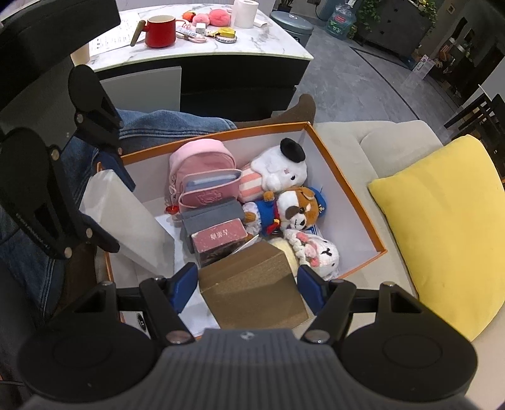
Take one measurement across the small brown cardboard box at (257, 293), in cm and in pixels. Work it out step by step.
Physical span ≈ 5.4 cm
Edges: (212, 314), (293, 277)
Apparent span = √((293 − 212)² + (314 − 277)²) = 89 px
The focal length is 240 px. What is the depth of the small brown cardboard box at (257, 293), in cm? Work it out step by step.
Depth = focal length × physical span ÷ apparent span = 240 × 5.4 ÷ 89 = 14.6 cm
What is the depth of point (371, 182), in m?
0.478
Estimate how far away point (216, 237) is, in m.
0.265
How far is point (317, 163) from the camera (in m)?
0.353
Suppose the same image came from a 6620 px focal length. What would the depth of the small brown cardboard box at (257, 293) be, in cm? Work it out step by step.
Depth = focal length × physical span ÷ apparent span = 6620 × 5.4 ÷ 89 = 401.7 cm
